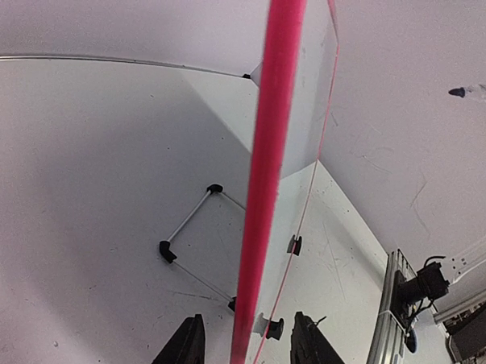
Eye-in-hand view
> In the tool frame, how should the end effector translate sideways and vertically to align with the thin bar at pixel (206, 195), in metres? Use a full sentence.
The alignment correction needed for the thin bar at pixel (206, 195) in gripper coordinates is 0.065 metres left and 0.091 metres down.
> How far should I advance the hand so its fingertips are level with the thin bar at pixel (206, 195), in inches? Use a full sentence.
Counting only the direction the gripper points, the thin bar at pixel (206, 195) is ahead of the jaw tips by 11.3 inches.
